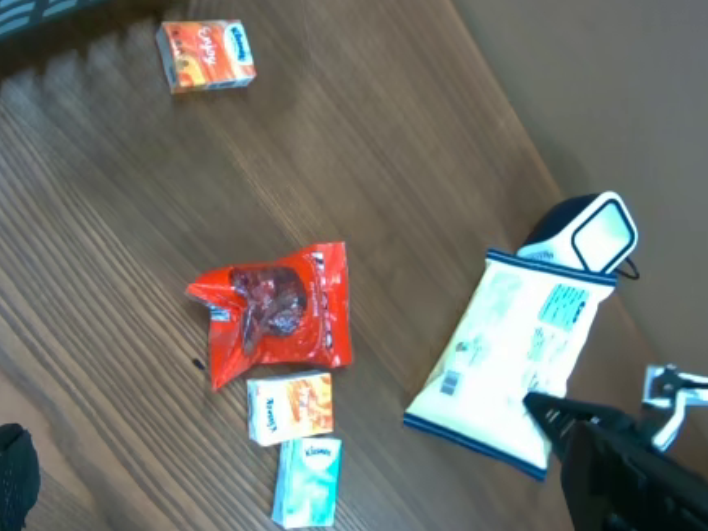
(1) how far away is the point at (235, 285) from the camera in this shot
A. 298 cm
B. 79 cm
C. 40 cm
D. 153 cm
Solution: C. 40 cm
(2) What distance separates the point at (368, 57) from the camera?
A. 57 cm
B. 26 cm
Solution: A. 57 cm
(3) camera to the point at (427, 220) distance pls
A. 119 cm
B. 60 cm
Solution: B. 60 cm
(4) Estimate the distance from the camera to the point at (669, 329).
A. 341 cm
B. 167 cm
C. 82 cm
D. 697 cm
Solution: C. 82 cm
